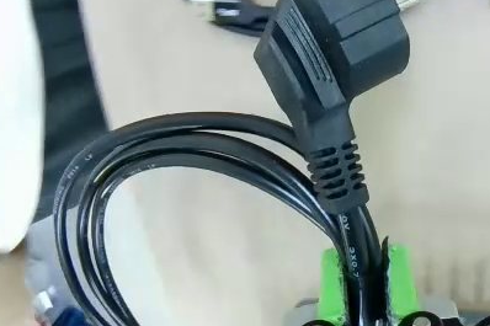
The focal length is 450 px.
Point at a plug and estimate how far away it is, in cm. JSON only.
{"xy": [334, 39], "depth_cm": 10.8}
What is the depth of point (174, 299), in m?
0.366
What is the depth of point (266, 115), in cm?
26.4
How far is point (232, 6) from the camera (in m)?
0.221
